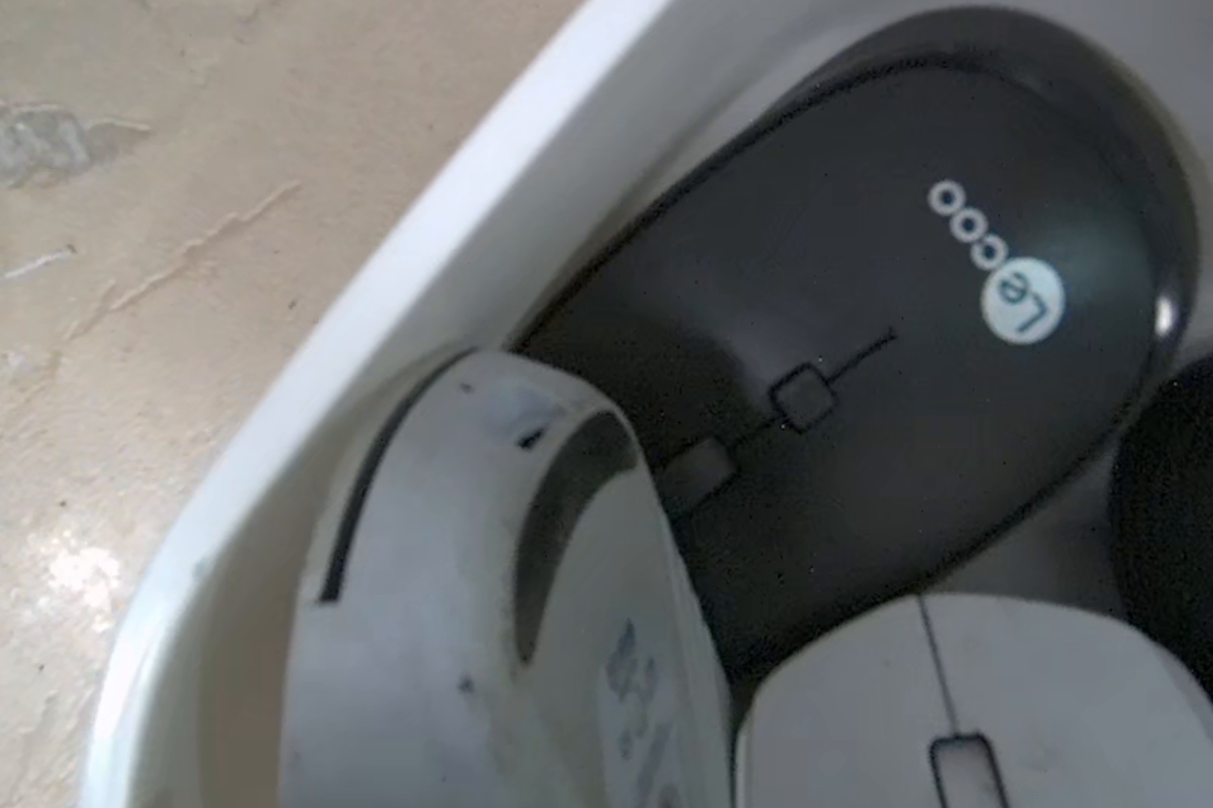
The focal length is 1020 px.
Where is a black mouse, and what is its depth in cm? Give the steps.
Location: (875, 323)
Edge pixels: (745, 133), (1028, 506)
Apparent span = √((1028 - 745)² + (506 - 133)²) = 468 px
Actual span ≈ 5.6 cm
Depth = focal length · actual span / apparent span = 1020 · 5.6 / 468 = 12.2 cm
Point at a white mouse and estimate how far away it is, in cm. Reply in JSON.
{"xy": [987, 739], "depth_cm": 11.9}
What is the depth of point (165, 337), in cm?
17.0
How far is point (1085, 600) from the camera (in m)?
0.145
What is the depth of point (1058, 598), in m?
0.145
